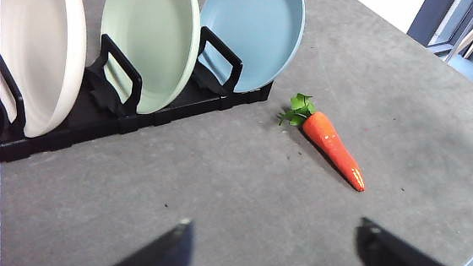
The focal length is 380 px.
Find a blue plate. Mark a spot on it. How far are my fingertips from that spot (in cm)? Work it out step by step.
Where the fingertips would meet: pixel (276, 231), depth ≈ 13.3 cm
Blue plate: pixel (254, 9), depth ≈ 59.3 cm
Ahead = object depth - fingertip depth = 59.3 - 13.3 = 46.0 cm
Right of the fingertips ≈ -3.4 cm
Down from the fingertips ≈ -25.0 cm
Straight-line distance = √(ahead² + right² + down²) = √(46.0² + (-3.4)² + (-25.0)²) = 52.5 cm
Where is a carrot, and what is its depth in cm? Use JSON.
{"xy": [316, 124], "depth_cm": 56.8}
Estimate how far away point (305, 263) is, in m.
0.424
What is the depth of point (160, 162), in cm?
48.3
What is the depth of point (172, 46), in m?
0.499
